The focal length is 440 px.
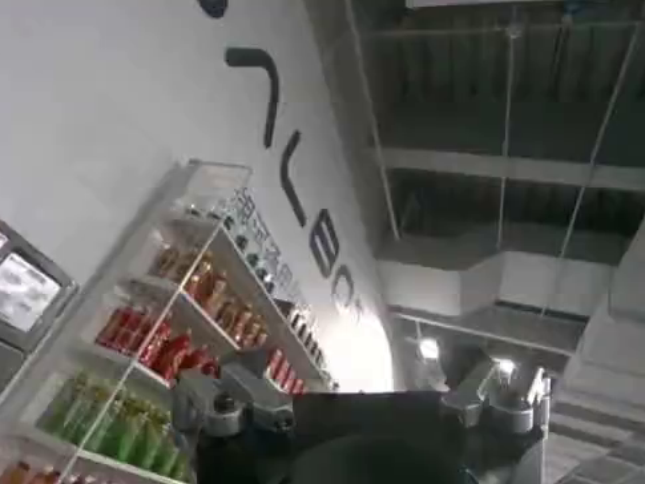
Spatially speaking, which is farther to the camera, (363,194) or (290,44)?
(363,194)

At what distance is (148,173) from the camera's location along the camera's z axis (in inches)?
69.02

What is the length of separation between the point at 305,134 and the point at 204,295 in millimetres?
1503

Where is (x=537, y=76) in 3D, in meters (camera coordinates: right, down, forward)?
(1.614, -1.238, 3.250)

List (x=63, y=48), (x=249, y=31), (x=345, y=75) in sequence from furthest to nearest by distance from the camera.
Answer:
1. (x=345, y=75)
2. (x=249, y=31)
3. (x=63, y=48)

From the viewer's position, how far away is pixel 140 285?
63.78 inches

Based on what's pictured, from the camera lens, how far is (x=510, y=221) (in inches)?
172.90

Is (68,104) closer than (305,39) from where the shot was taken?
Yes

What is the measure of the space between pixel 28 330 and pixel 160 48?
56.18 inches

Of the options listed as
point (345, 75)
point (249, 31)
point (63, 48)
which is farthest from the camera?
point (345, 75)

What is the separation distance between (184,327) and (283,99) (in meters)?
1.489

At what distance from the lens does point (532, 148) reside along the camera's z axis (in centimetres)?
332.5

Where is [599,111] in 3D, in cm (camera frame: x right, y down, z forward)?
(209.2, -98.9, 325.8)

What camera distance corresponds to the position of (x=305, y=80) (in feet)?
9.186

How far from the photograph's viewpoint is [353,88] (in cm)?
348.9

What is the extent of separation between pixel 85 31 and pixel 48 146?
403 millimetres

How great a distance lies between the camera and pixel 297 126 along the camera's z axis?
2.779m

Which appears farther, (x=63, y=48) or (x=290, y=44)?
(x=290, y=44)

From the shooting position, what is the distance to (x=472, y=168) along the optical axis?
3609 mm

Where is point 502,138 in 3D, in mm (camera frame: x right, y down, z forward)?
(1424, -815, 3454)

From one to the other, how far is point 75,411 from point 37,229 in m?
0.587

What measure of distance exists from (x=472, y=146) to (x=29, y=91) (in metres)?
3.039

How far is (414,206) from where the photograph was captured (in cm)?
482.6
